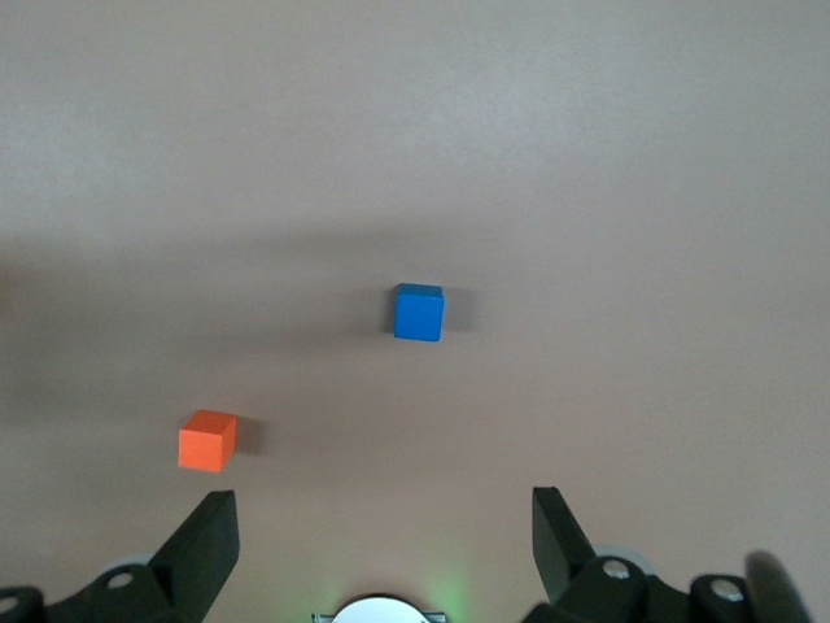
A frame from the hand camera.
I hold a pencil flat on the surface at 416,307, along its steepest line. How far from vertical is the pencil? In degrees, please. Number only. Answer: 85
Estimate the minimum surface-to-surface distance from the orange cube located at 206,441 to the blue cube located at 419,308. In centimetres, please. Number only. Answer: 22.9
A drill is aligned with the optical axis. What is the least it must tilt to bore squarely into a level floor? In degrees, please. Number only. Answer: 16
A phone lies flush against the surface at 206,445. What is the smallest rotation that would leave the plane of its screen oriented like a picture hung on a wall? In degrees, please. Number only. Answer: 85
